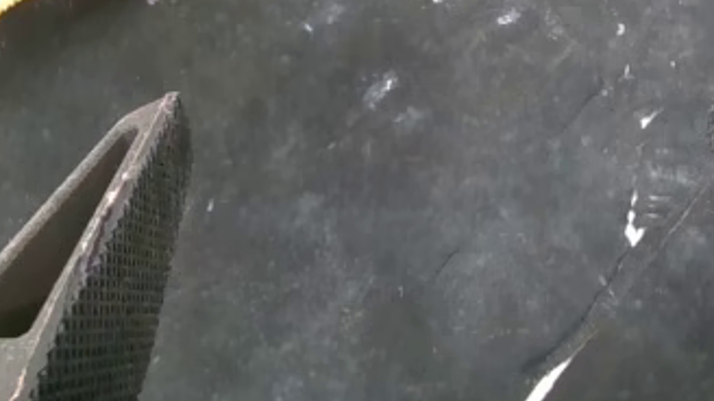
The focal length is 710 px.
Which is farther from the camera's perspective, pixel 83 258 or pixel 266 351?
pixel 266 351

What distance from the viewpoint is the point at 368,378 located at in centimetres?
24.4

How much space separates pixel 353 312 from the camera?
247 mm

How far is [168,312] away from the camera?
0.782 ft

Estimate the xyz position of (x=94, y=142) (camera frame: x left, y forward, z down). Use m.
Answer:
(0.089, 0.243, -0.020)

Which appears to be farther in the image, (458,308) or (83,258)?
(458,308)

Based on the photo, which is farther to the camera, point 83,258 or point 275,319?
point 275,319

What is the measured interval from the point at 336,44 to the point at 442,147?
0.182 feet

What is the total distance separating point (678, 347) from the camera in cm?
26.1

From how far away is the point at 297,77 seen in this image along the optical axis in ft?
0.843

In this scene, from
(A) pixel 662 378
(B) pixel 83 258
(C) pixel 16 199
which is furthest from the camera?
(A) pixel 662 378

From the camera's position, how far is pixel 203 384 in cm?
23.6

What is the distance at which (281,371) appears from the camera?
240mm

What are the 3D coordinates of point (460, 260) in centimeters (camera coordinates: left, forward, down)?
(-3.7, 25.5, 2.1)

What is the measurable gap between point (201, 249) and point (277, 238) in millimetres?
26

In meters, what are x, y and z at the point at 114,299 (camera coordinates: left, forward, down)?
(0.030, 0.089, 0.012)

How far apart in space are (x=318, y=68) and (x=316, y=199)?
0.160ft

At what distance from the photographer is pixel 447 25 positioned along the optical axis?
26.9 centimetres

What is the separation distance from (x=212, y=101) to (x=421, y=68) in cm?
7.8

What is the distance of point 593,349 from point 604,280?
0.026m

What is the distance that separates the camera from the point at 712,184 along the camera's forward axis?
0.274m

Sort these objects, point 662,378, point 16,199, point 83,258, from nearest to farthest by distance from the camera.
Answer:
point 83,258 < point 16,199 < point 662,378
